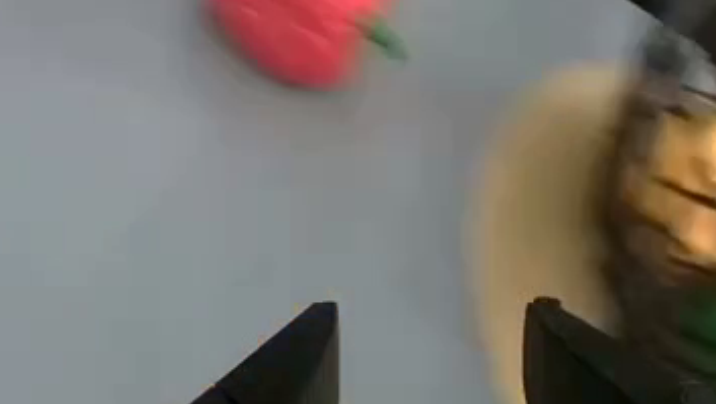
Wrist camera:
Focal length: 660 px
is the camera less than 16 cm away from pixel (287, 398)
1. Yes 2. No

1.

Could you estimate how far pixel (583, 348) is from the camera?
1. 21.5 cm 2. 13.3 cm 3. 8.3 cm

3.

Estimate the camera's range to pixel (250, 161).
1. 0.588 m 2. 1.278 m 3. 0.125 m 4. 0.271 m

4.

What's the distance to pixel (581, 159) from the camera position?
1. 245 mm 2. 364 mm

2.

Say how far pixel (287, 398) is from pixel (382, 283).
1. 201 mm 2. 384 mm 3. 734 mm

1.

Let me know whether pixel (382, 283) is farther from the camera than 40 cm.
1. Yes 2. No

2.

